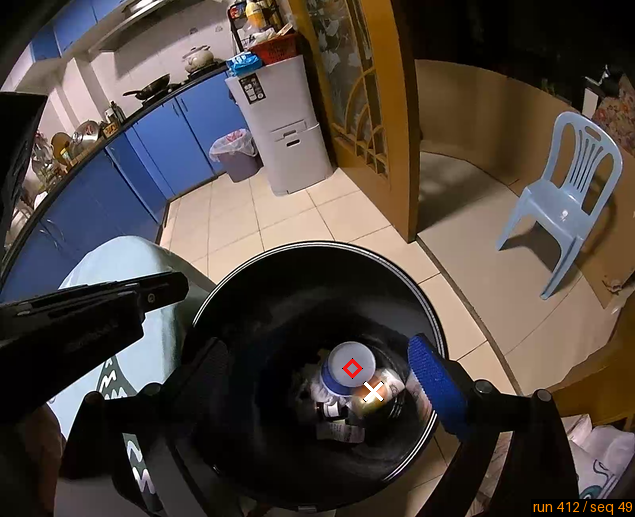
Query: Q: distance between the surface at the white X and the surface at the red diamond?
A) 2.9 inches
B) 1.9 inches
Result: B)
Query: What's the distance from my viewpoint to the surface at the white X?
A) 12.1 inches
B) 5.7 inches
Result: A)
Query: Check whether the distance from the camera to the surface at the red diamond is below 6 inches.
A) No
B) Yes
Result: A)
